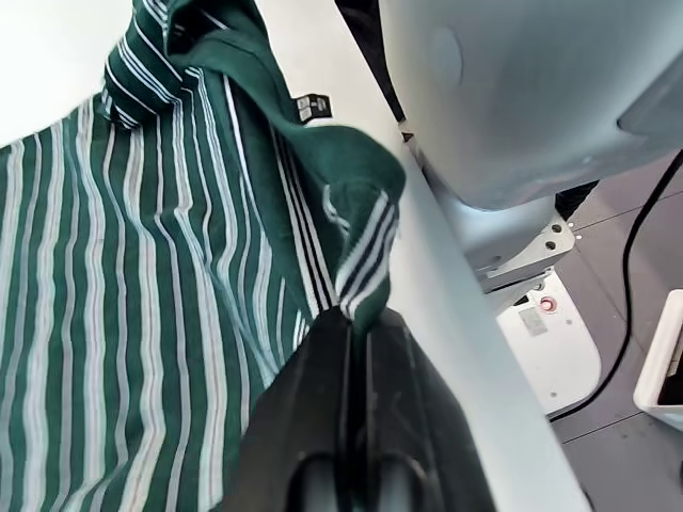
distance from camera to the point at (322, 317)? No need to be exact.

I'd say 3 inches.

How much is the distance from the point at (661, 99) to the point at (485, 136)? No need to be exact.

Estimated: 2 inches.

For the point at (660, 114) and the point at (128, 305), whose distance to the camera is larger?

Farther: the point at (128, 305)

